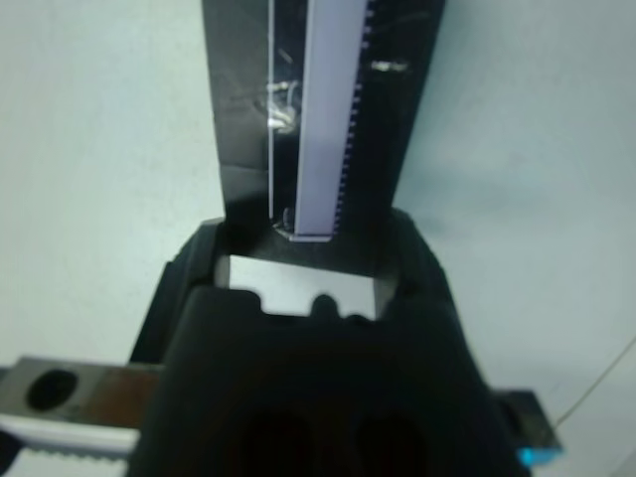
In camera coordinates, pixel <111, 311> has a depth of 17.7cm.
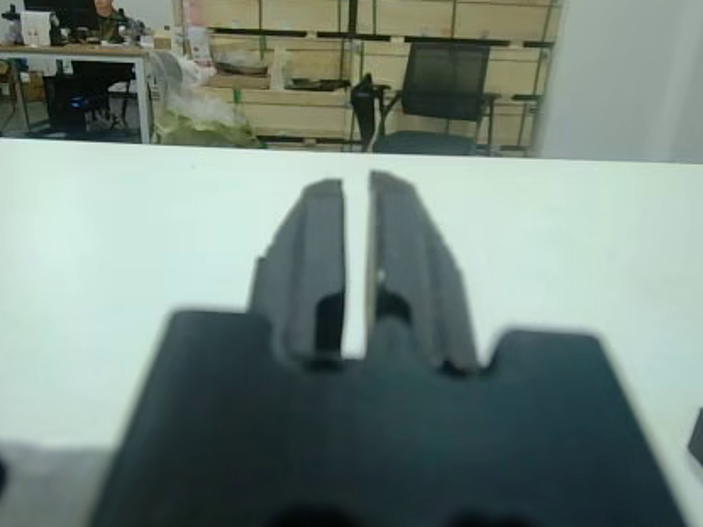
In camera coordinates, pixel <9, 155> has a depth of 62.5cm.
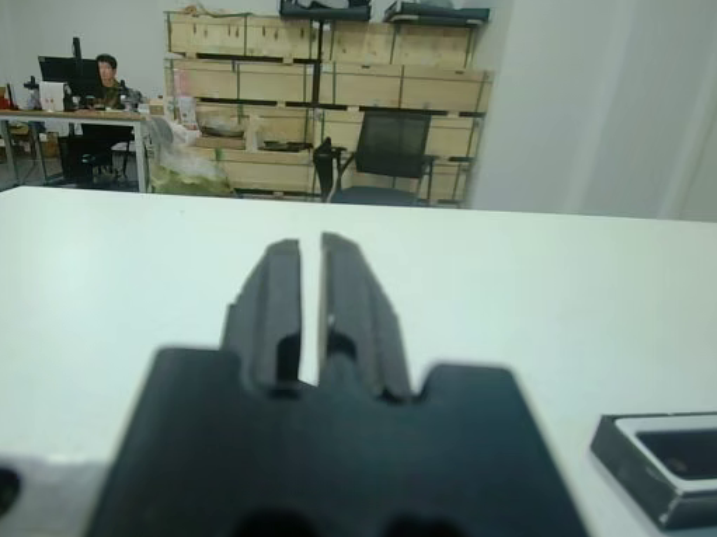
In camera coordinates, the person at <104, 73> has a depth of 336.8cm.
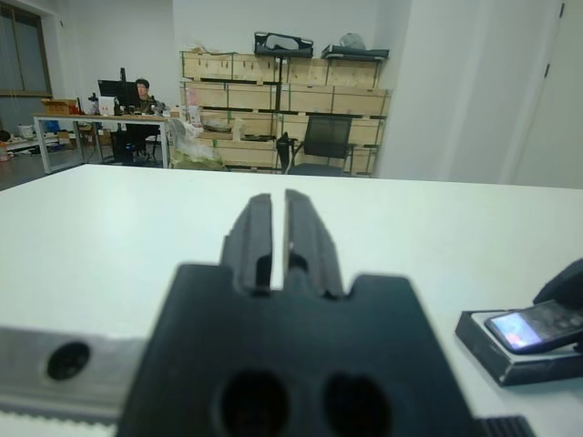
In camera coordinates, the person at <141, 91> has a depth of 357.3cm.
